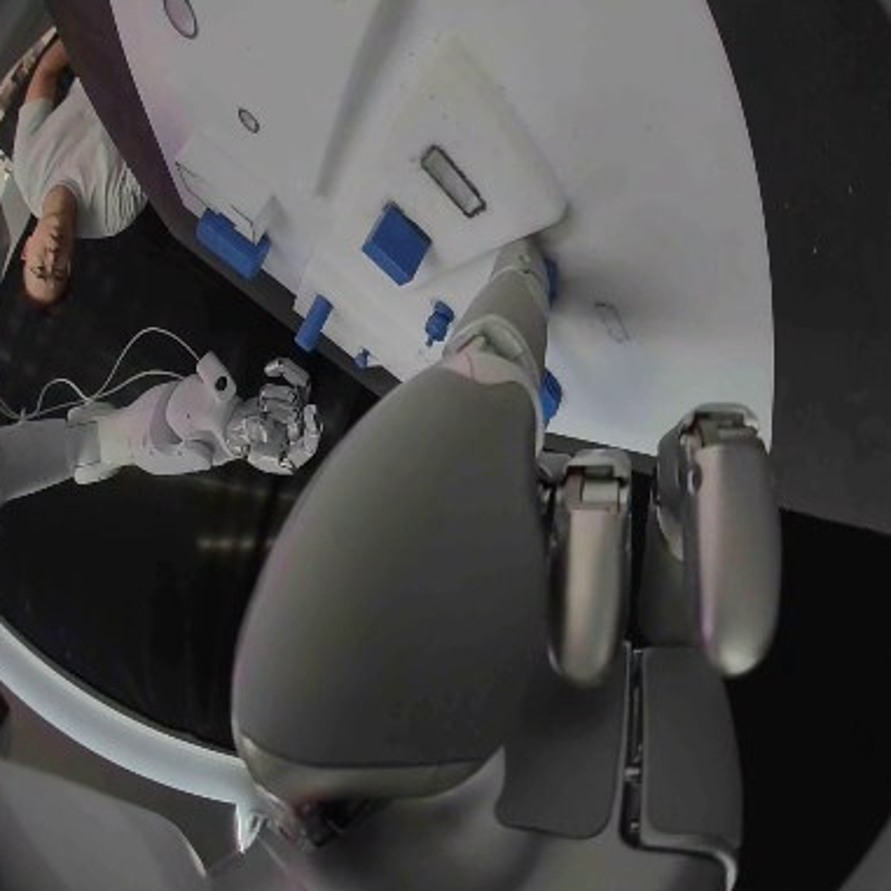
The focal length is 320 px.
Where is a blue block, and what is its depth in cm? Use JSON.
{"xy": [396, 244], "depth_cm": 12.0}
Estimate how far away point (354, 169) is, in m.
0.124
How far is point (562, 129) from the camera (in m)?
0.072
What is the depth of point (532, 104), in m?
0.070
